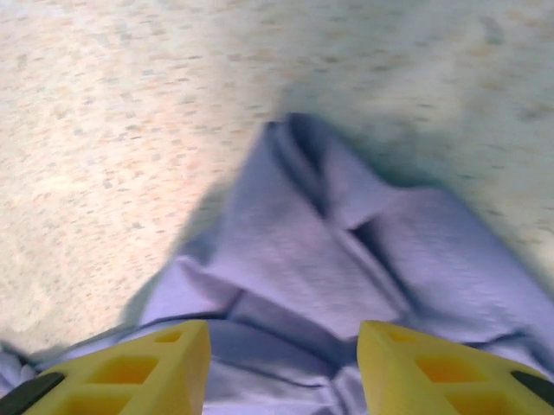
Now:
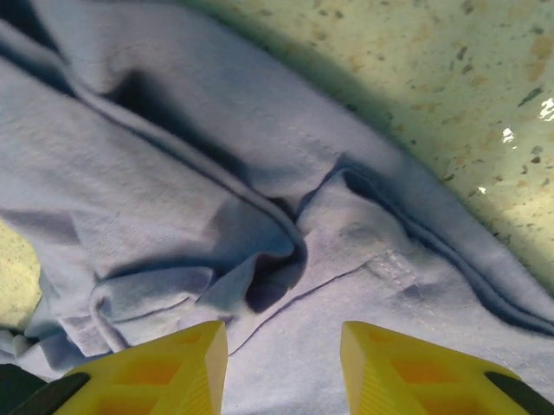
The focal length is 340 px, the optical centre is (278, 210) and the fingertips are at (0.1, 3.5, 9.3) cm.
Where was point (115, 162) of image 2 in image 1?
[328, 274]
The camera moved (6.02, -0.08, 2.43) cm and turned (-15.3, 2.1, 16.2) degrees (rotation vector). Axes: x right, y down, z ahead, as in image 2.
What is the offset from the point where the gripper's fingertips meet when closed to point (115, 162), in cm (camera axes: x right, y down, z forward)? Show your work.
Same point in image 1: (328, 274)
Lens distortion: small
With the camera's turn undone = (328, 274) rotated by (15.3, -2.1, -16.2) degrees = (318, 169)
Parallax in x = 318 - 115 = 203 px
Pixels from centre = 318 - 278 = 40 px
Depth = (focal length * move right - pixels from centre * move ahead) / parallax = (340 * 6.02 - 40 * 2.43) / 203 = (2046.8 - 97.2) / 203 = 1949.6 / 203 = 9.6 cm
Right of the camera = (x - centre x) * depth / focal length = (115 - 278) * 9.6 / 340 = -4.6 cm
Down from the camera = (y - centre y) * depth / focal length = (162 - 210) * 9.6 / 340 = -1.4 cm
From the fingertips = (right, down, depth) - fingertips = (-4.6, -1.4, 9.6) - (0.1, 3.5, 9.3) = (-4.7, -4.9, 0.3) cm
Between the fingers? no
